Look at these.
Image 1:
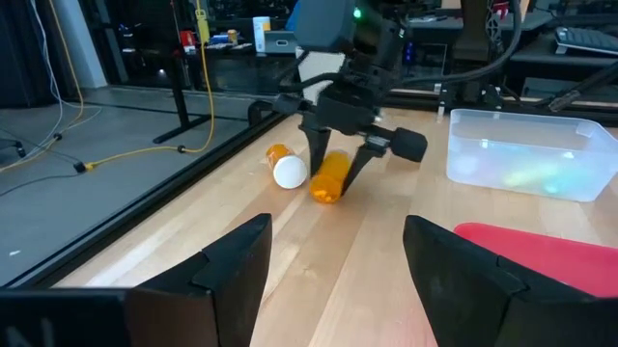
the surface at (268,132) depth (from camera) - 60.3 cm.
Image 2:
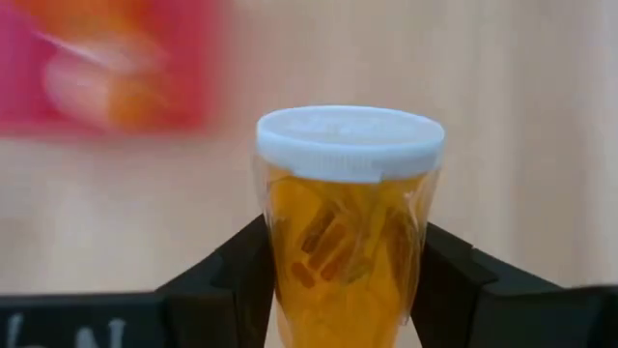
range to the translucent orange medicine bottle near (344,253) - 7.5 cm.
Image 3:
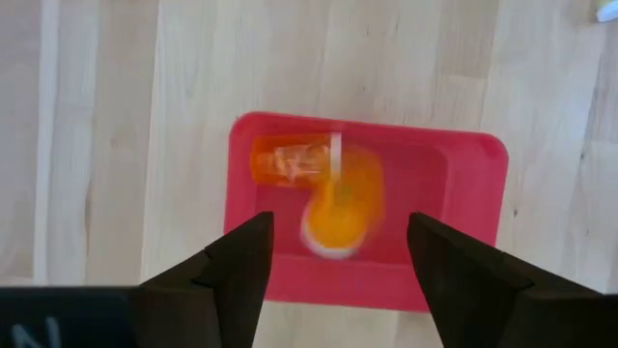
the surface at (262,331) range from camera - 28.7 cm.
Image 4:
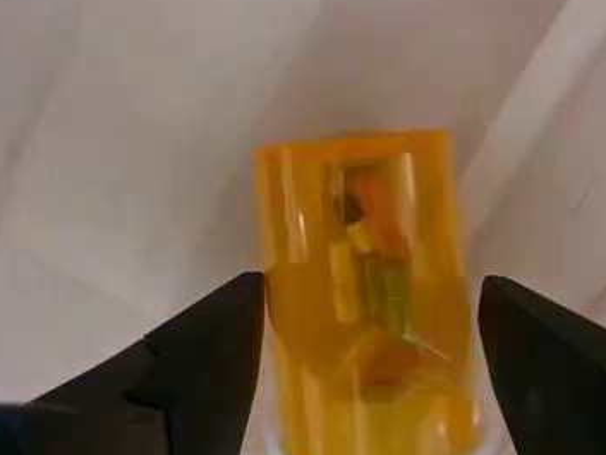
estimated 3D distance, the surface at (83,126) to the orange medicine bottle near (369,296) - 7.6 cm.
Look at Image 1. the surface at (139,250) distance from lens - 32.2 cm.
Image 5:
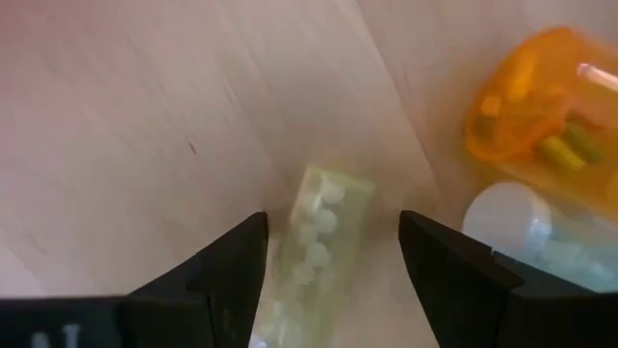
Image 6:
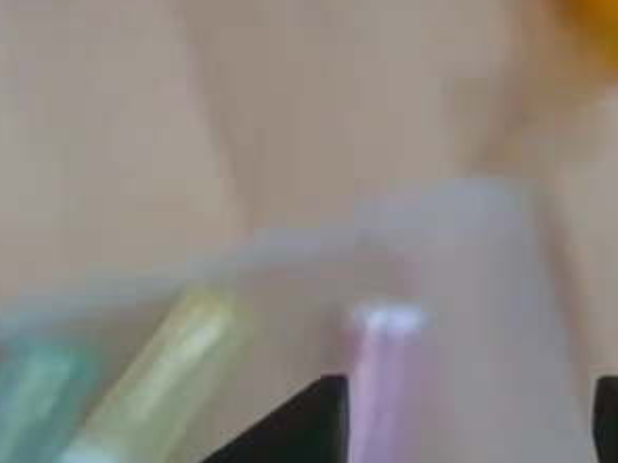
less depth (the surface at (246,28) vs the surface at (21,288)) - The surface at (21,288).
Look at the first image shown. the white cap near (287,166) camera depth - 40.4 cm.
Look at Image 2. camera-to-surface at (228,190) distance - 19.6 cm.
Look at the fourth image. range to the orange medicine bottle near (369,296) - 10.2 cm.
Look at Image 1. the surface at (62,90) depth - 355.0 cm.
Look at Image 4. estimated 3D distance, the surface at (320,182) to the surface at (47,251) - 7.4 cm.
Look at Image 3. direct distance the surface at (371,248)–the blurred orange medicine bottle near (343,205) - 4.9 cm.
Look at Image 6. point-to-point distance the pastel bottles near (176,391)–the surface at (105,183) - 6.5 cm.
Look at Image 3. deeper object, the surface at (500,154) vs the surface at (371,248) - The surface at (371,248).
